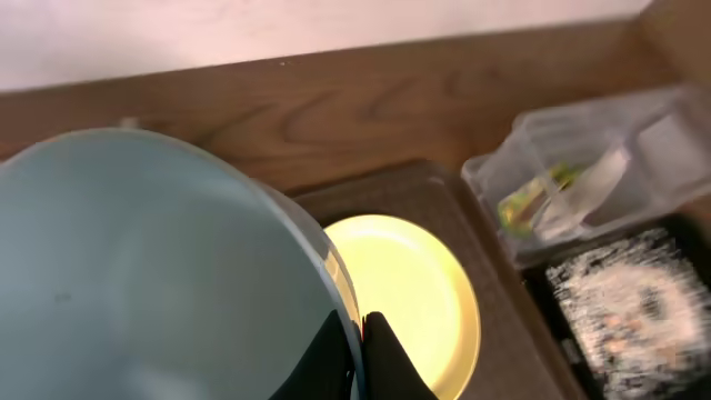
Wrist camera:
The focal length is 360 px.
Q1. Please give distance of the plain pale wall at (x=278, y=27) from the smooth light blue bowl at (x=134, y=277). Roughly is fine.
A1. Around 351 mm

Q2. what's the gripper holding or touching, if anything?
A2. the rim of the blue-grey dish

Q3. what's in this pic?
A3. A wrist camera view of a black gripper at the rim of a large blue-grey dish, with a round yellow item on a dark tray and a clear plastic container nearby.

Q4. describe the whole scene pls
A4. A large, smooth blue-grey dish fills the left side, with the black gripper tips at its rim. Behind it are a round yellow item on a dark brown tray, a clear divided container with a few things inside, and a black-edged item with a speckled white surface. A brown wood-grain surface and a pale wall are at the back, and much of the background is blurry.

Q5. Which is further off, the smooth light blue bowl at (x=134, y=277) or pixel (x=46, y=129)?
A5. Pixel (x=46, y=129)

